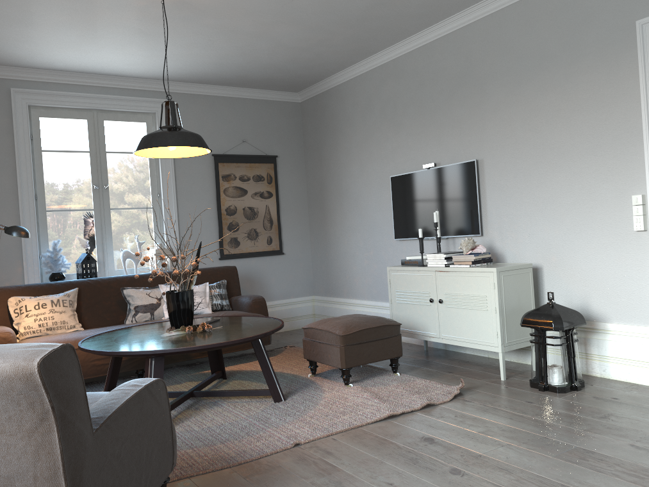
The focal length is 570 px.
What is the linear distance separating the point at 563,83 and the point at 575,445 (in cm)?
241

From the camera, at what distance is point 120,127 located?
5.63 metres

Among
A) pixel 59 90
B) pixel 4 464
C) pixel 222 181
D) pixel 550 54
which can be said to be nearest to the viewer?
pixel 4 464

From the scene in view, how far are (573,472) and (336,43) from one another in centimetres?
390

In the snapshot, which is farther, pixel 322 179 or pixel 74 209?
pixel 322 179

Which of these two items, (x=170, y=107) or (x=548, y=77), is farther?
(x=548, y=77)

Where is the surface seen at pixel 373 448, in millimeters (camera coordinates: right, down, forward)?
(236, 997, 2763)

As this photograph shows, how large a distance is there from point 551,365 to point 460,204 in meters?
1.61

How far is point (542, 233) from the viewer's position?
4.07m

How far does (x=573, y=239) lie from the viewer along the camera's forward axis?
12.7ft

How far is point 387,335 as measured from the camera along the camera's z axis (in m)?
4.00

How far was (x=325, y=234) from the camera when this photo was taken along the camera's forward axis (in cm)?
646

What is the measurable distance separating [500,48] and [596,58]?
803 mm

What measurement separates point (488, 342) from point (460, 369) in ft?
1.35

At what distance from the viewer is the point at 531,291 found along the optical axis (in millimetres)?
3981

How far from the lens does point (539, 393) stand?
3.47 meters

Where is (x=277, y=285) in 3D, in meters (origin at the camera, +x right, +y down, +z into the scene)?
(-0.53, 0.48, 6.49)

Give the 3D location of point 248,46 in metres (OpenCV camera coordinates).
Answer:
(-0.66, -1.71, 4.92)

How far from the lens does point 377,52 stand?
5.33m

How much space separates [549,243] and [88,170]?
4180 millimetres

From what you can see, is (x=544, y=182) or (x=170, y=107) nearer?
(x=170, y=107)

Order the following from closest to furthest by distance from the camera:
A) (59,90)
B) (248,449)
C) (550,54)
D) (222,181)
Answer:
(248,449), (550,54), (59,90), (222,181)

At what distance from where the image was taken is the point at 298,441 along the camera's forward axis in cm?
288
